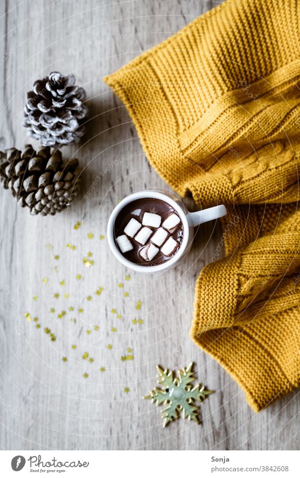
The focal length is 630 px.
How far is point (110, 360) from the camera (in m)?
0.738
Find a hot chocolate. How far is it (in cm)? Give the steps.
Position in the image: (148, 231)
Edge pixels: (114, 227), (183, 236)
Size in the image = √((183 - 114)² + (236 - 227)²) = 70 px
Real size ≈ 7.4 cm
Depth = focal length · real size / size in the image = 630 · 7.4 / 70 = 66.6 cm
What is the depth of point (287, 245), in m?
0.682
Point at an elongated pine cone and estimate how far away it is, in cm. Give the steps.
Position in the image: (56, 110)
Edge pixels: (53, 145), (58, 72)
Size in the image = √((58 - 53)² + (145 - 72)²) = 73 px
Real size ≈ 8.2 cm
Depth = focal length · real size / size in the image = 630 · 8.2 / 73 = 70.8 cm
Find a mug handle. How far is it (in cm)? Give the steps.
Position in the image: (206, 215)
Edge pixels: (187, 220), (225, 209)
Size in the image = √((225 - 187)² + (220 - 209)²) = 40 px
Real size ≈ 4.2 cm
Depth = focal length · real size / size in the image = 630 · 4.2 / 40 = 66.2 cm
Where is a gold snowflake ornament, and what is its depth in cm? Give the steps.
Position in the image: (178, 394)
Edge pixels: (157, 366), (198, 423)
Size in the image = √((198 - 157)² + (423 - 366)²) = 70 px
Real size ≈ 8.0 cm
Depth = focal length · real size / size in the image = 630 · 8.0 / 70 = 72.0 cm
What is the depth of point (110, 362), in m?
0.738
